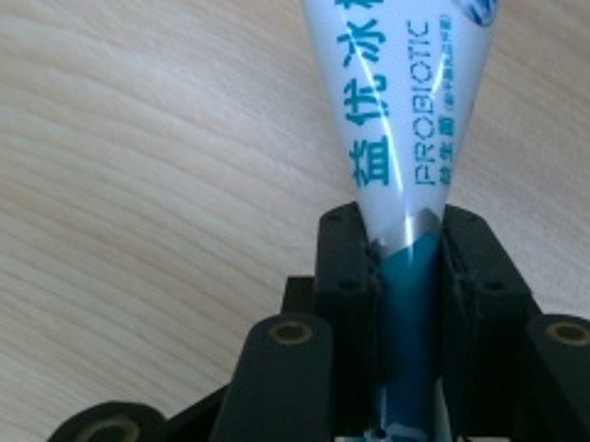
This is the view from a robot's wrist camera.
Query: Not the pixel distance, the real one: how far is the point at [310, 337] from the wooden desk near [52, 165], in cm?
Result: 13.7 centimetres
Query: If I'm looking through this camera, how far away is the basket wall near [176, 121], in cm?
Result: I don't see the basket wall anywhere in the frame.
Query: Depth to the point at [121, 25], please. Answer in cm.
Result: 18.1 centimetres
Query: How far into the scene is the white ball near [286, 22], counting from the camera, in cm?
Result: I'd need a view that shows the white ball, and this one doesn't.
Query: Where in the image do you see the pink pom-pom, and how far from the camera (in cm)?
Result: I can't tell, because I don't see any pink pom-pom.
